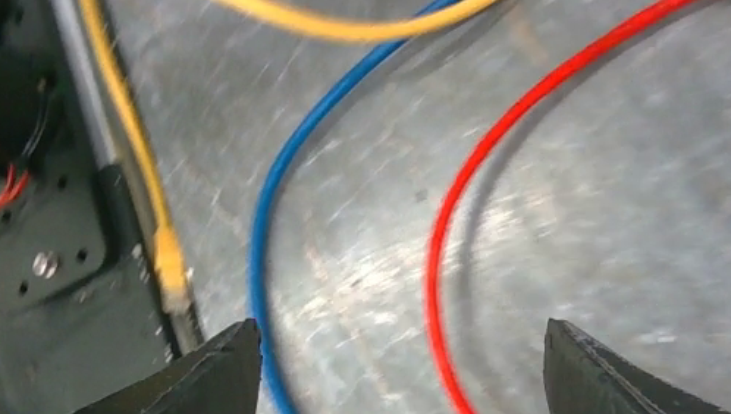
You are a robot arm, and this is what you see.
Calculate the distance from point column 320, row 301 to point column 244, row 370. In cm, please. -> I'd say 13.8 cm.
Which lies at a shorter distance from the camera: point column 244, row 370 or point column 320, row 301? -> Pretty sure it's point column 244, row 370.
So how far away from us is point column 288, row 320 in this picture, in cm? -> It's about 27.4 cm away.
Checking: how far is point column 304, row 65 from point column 323, row 57, in cm? -> Close to 1.0 cm.
Tell me how far into the scene point column 323, row 57 sits, measured from the camera. In cm, please. -> Maybe 28.9 cm.
